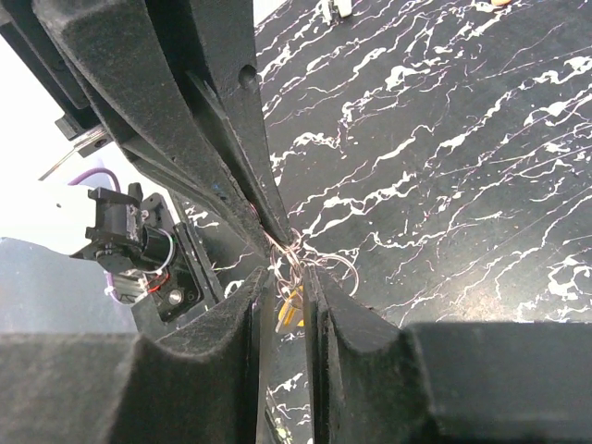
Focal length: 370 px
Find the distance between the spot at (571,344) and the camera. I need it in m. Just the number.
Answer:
0.03
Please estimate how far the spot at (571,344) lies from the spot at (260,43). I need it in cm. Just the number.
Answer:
65
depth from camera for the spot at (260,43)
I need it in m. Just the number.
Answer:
0.59
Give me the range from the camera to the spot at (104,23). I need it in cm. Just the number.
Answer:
8
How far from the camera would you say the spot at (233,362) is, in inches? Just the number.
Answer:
3
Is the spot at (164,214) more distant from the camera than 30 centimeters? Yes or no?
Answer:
Yes.
